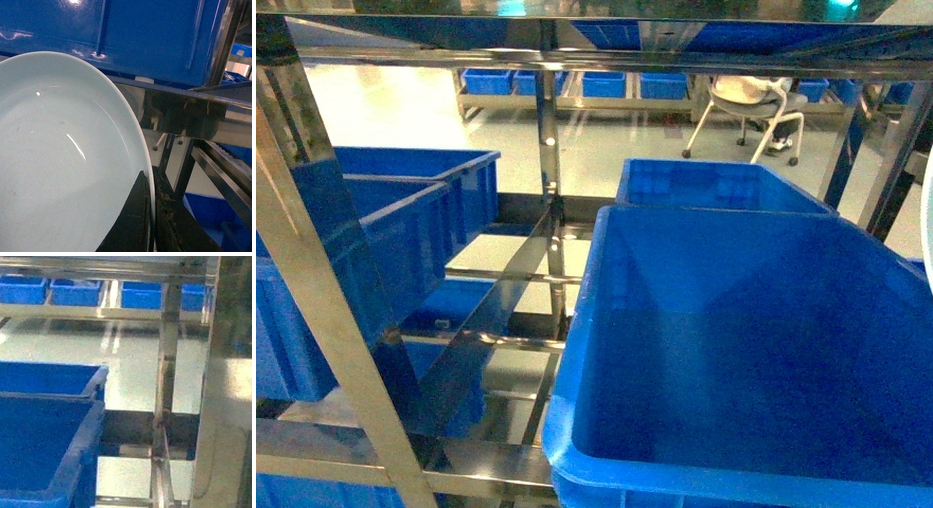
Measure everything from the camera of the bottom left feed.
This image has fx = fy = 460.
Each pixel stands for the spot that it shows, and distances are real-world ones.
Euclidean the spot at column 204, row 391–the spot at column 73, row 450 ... 26.1 centimetres
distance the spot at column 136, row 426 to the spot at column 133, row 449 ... 5.4 centimetres
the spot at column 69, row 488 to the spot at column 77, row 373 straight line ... 67.0 centimetres
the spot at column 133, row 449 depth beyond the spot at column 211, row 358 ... 83.8 centimetres
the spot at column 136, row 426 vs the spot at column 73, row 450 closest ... The spot at column 73, row 450
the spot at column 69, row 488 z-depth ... 36.5 centimetres
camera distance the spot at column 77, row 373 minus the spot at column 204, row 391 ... 80.8 centimetres
